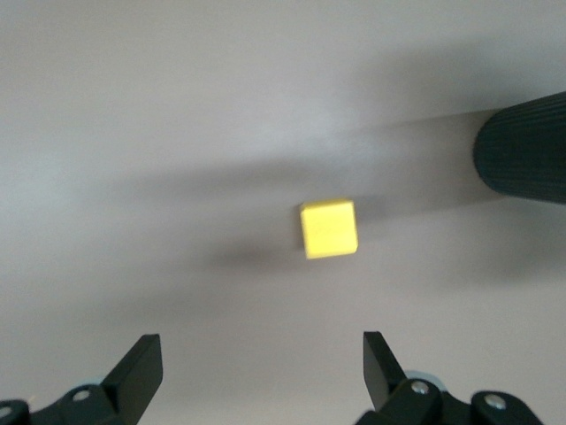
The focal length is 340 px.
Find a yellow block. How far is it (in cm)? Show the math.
Location: (328, 228)
Opposite edges: (301, 232), (355, 225)
Apparent size = √((355 − 301)² + (232 − 225)²) = 54 px
Physical size ≈ 5.5 cm
Depth = focal length × physical size / apparent size = 340 × 5.5 / 54 = 34.6 cm
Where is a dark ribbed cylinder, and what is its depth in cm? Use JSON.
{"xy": [522, 146], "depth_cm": 29.3}
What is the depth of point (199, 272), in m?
0.403
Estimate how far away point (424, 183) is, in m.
0.382
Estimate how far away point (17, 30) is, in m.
0.370
